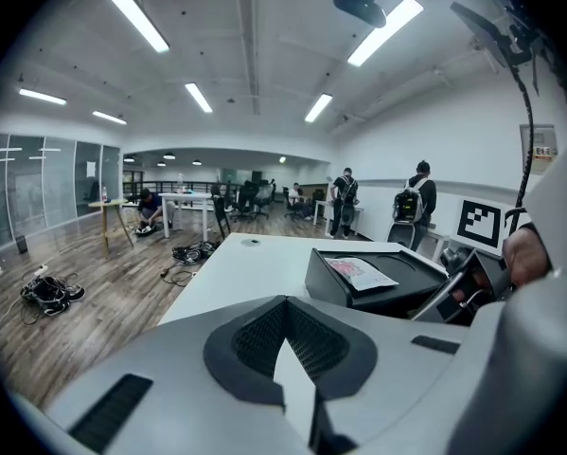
Of the spot at pixel <232, 143> and the tray @ <344, 284>, the one sitting further away is the spot at pixel <232, 143>.
From where the picture was taken, the spot at pixel <393, 187> is about 7.5 feet away.
The depth of the spot at pixel <370, 231> is 9.6 feet.
The range from the camera to the spot at pixel <310, 236> is 10.2 feet.
Comparing how far the spot at pixel <241, 97> and the spot at pixel <221, 122> are from the camera, the nearer is the spot at pixel <241, 97>.
Seen from the camera, the spot at pixel <322, 218> lies at a depth of 16.0 feet.
From the tray @ <344, 284> to the spot at pixel <241, 97> it is 14.0 feet.
